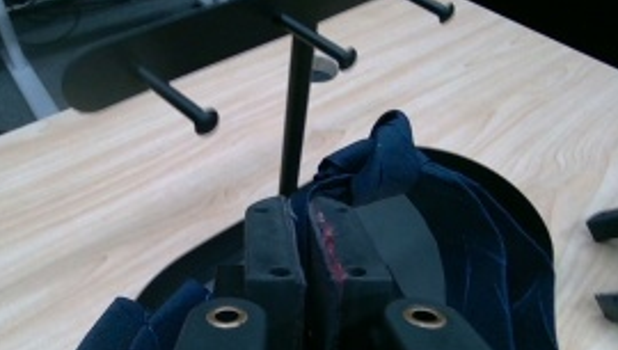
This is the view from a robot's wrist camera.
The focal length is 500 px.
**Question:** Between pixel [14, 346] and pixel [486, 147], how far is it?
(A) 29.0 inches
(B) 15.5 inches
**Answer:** B

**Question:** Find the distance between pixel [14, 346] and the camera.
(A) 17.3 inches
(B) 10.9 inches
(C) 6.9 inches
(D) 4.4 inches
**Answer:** B

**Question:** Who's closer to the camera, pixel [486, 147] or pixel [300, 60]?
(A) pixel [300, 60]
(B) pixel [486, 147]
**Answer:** A

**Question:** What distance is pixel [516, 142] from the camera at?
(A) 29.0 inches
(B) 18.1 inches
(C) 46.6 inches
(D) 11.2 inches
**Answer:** B

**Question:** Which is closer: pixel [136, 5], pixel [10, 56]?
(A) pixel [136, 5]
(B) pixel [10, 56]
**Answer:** B

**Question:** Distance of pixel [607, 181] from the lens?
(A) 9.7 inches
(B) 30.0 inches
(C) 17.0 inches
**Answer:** C

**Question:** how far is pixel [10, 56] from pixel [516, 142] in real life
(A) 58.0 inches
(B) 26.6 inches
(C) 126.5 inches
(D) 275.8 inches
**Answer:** A

